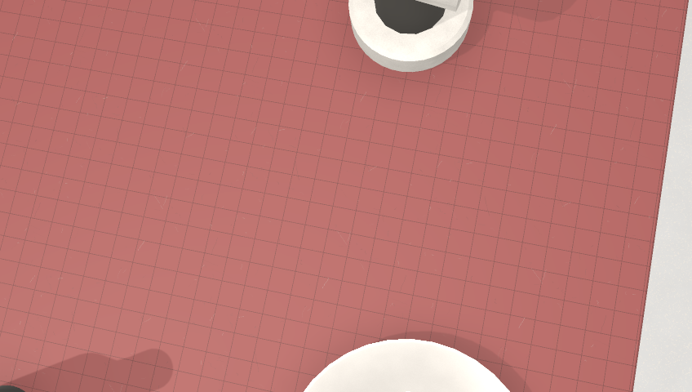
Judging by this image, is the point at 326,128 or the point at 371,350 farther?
the point at 326,128

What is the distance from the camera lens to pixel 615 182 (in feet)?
1.773

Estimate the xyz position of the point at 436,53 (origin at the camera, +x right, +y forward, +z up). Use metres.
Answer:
(0.074, 0.534, 0.116)

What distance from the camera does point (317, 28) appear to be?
1.900ft

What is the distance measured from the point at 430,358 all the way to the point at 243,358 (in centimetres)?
15.4

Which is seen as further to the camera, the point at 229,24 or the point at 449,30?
the point at 229,24

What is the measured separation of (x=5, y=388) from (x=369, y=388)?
30.2cm

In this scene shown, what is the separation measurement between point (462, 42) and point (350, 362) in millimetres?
283

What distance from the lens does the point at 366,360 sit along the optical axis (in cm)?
51.8

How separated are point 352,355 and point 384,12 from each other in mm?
269

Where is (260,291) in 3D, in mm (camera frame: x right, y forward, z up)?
(-72, 551, -80)

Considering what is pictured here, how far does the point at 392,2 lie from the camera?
0.487 meters

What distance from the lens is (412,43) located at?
1.752 feet

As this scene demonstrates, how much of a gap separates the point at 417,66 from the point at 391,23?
0.148 ft

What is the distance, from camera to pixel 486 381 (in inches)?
19.97

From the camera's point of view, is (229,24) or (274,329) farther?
(229,24)

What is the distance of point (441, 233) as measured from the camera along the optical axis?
21.49 inches

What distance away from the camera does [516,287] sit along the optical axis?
1.756 feet

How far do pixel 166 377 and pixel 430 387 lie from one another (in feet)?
0.715

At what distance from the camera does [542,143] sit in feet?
1.803

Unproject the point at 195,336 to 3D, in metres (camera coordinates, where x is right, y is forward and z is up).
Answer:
(-0.126, 0.550, -0.117)
